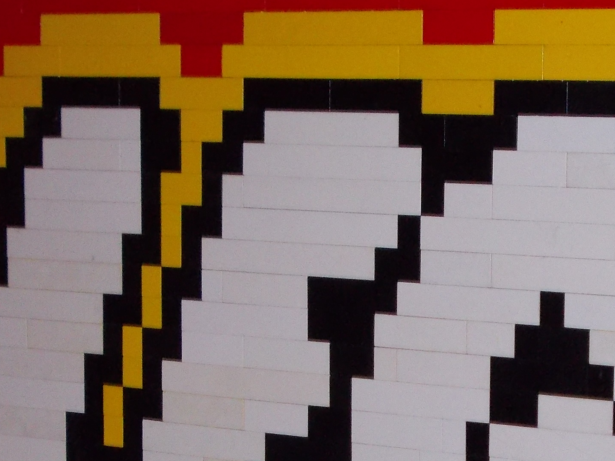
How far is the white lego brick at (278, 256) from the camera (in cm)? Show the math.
Edges: (201, 257), (374, 259)
Real size ≈ 5.2 cm
Apparent size = √((374 − 201)² + (259 − 257)²) = 173 px
Focal length ≈ 2300 px
Depth = focal length × real size ÷ apparent size = 2300 × 5.2 ÷ 173 = 69.1 cm
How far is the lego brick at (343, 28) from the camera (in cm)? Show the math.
Edges: (243, 30), (423, 26)
Real size ≈ 5.2 cm
Apparent size = √((423 − 243)² + (30 − 26)²) = 180 px
Depth = focal length × real size ÷ apparent size = 2300 × 5.2 ÷ 180 = 66.4 cm
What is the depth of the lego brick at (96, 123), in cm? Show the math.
Edges: (61, 123), (139, 124)
Real size ≈ 2.5 cm
Apparent size = √((139 − 61)² + (124 − 123)²) = 78 px
Depth = focal length × real size ÷ apparent size = 2300 × 2.5 ÷ 78 = 73.7 cm
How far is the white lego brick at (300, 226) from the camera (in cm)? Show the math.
Edges: (224, 222), (395, 231)
Real size ≈ 5.1 cm
Apparent size = √((395 − 224)² + (231 − 222)²) = 171 px
Depth = focal length × real size ÷ apparent size = 2300 × 5.1 ÷ 171 = 68.6 cm
